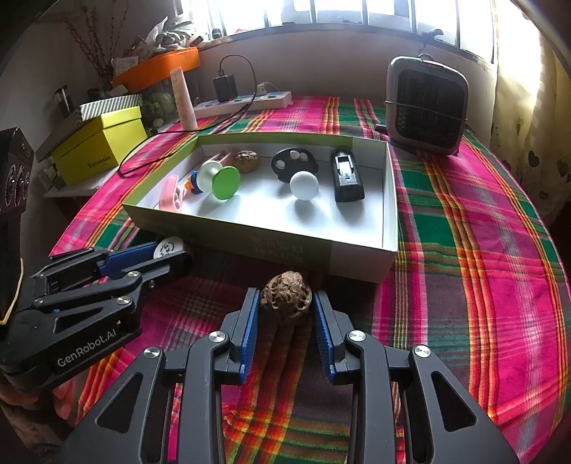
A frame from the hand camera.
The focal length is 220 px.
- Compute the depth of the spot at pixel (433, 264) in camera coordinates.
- 13.7 centimeters
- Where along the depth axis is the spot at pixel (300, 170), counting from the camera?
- 20.5 centimeters
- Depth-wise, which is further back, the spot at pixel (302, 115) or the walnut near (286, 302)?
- The spot at pixel (302, 115)
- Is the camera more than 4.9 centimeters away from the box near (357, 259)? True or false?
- True
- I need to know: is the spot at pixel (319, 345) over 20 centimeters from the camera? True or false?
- False
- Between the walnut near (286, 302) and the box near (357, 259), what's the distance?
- 4.9 centimeters
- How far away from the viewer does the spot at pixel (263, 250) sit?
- 14.8 centimeters
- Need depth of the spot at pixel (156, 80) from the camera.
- 39.3 centimeters
